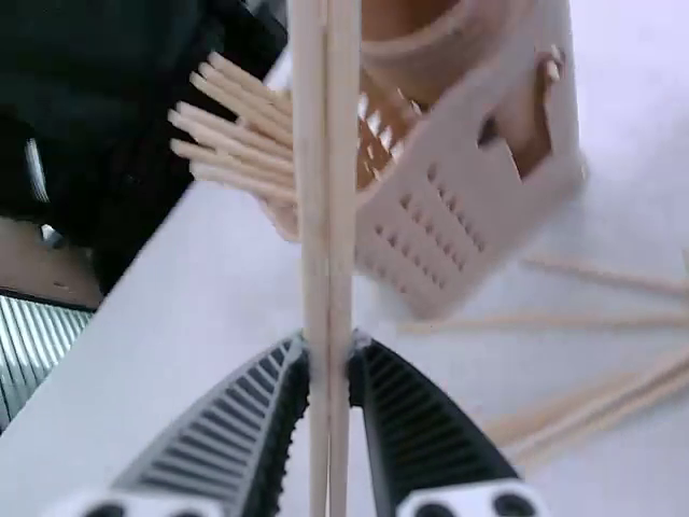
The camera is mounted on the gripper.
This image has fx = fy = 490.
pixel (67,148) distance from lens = 63.0 cm
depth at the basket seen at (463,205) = 24.1 cm
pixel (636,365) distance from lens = 26.0 cm
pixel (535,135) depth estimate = 23.7 cm
